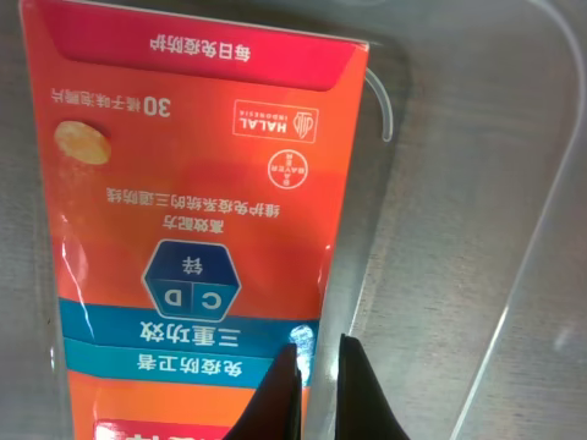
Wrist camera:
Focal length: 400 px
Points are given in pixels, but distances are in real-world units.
<question>What is the distance between pixel [433, 120] and pixel [559, 419], measured point to point? Round it. Tell me briefly.</question>
<answer>~16 cm</answer>
<question>What's the 3D distance pixel [153, 318] to pixel [217, 148]? Round it. Tell me briefly.</question>
<answer>roughly 5 cm</answer>
<question>I'm wondering how far pixel [100, 149] is from pixel [59, 121]. Round it. Tell me briefly.</question>
<answer>They're about 1 cm apart.</answer>
<question>How far is pixel [559, 419] from where the picture was taken? Round it. Tell me briefly.</question>
<answer>Maybe 19 cm.</answer>
<question>Could you estimate how far pixel [206, 285] is from the camera? Round it. Tell me briefly.</question>
<answer>Around 10 cm.</answer>
<question>Pixel [100, 149] — depth? Round it. Tell me briefly.</question>
<answer>Its depth is about 9 cm.</answer>
<question>Depth of pixel [153, 318] from the viewer? Round it. Tell me briefly.</question>
<answer>Around 10 cm.</answer>
